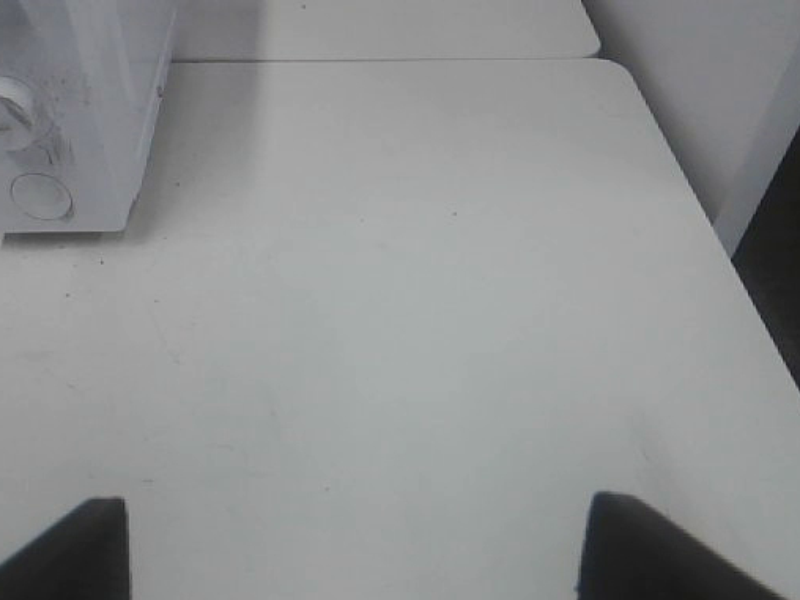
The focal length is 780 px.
### Robot self-check: advance 60cm in gripper direction; still short of the white round push button near (43, 196)?
no

### Does the end effector need a leftward or rightward shift to align with the boxy white microwave oven?
left

### Which way in the onboard image, up or down, gets the tool pointing at the boxy white microwave oven?
up

